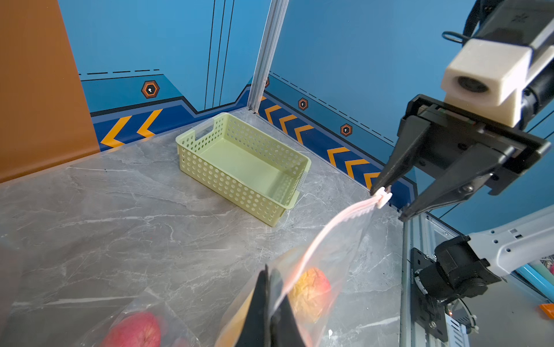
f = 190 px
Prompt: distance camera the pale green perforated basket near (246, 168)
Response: Approximately 22.2 in.

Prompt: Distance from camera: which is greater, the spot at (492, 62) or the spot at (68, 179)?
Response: Farther: the spot at (68, 179)

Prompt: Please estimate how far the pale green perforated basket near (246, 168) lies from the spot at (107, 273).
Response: roughly 14.0 in

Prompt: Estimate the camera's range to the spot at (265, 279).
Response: 3.4 in, roughly.

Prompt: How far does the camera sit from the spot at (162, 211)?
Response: The spot at (162, 211) sits about 15.5 in away.

